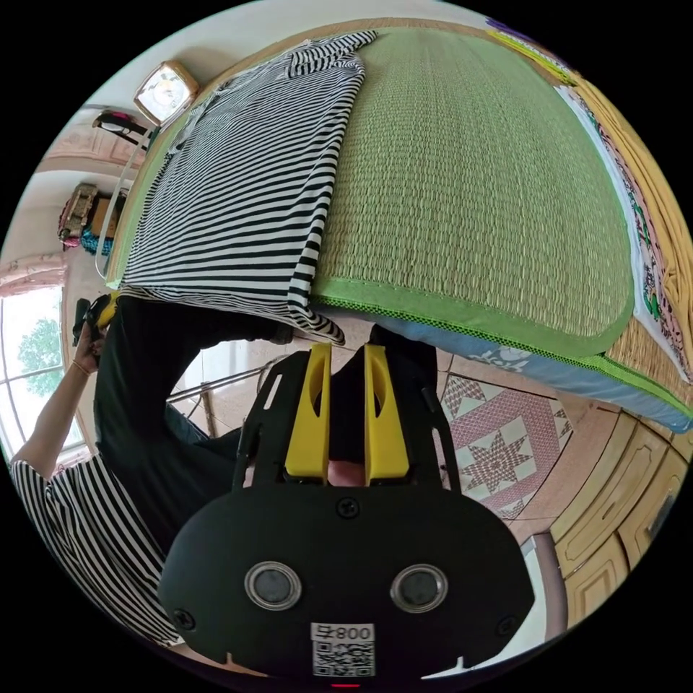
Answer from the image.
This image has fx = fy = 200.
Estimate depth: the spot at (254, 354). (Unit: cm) Estimated at 106.2 cm.
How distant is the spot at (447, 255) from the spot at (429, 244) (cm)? roughly 1.6 cm
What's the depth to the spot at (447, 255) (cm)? It's 12.3 cm away.
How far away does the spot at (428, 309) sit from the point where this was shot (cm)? Close to 13.2 cm.
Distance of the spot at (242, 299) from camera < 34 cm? Yes.
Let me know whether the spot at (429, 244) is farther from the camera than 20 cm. No.
